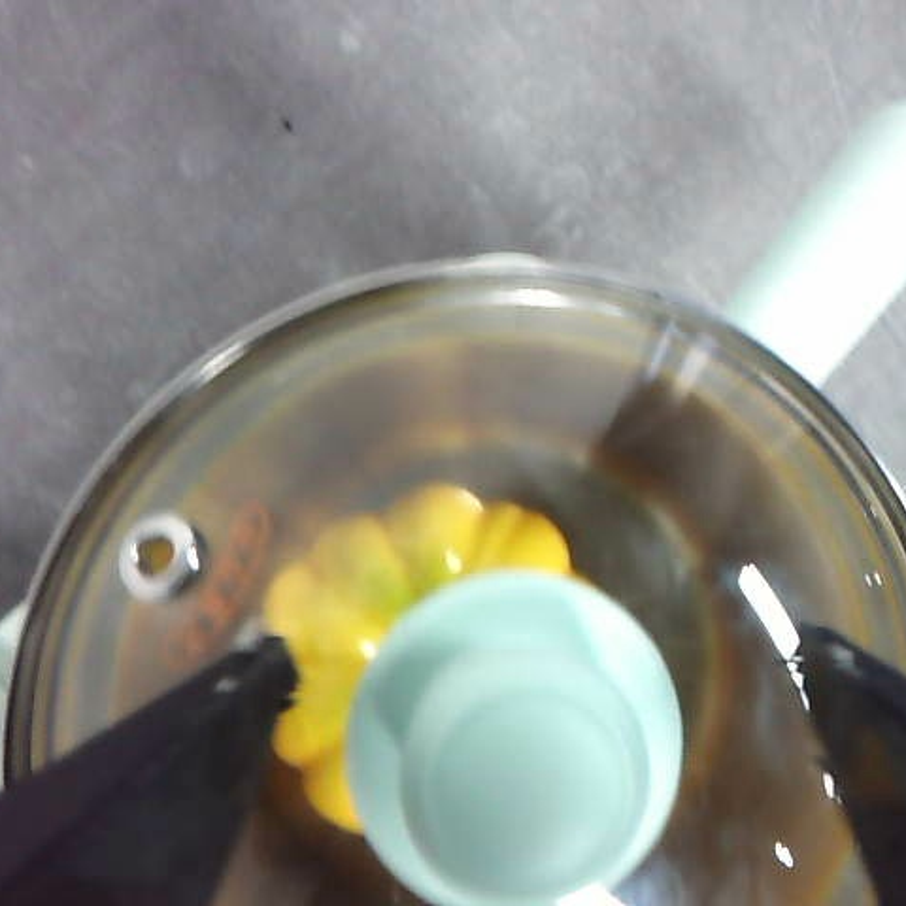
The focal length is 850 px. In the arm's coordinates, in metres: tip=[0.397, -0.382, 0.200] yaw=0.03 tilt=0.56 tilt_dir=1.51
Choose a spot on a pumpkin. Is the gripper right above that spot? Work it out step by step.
Pumpkin: at (382, 604)
Where the gripper would land: (551, 659)
Offset right in the image ≈ -0.028 m
Offset up in the image ≈ 0.009 m
Image right, in the arm's axes = (cos(yaw), sin(yaw)) = (cos(0.03), sin(0.03)) = (1.000, 0.030)
Image up, in the arm's axes = (-sin(yaw), cos(yaw)) = (-0.030, 1.000)
Move = offset right · image right + offset up · image up = -0.028 · (1.000, 0.030) + 0.009 · (-0.030, 1.000) = (-0.028, 0.008) m
Goal = tip + move = (0.397, -0.382) + (-0.028, 0.008) = (0.369, -0.374) m
Length of the move = √((-0.028)² + 0.008²) = 0.029 m
Lined up (within 0.02 m)? 0.029 ≥ 0.02, so no
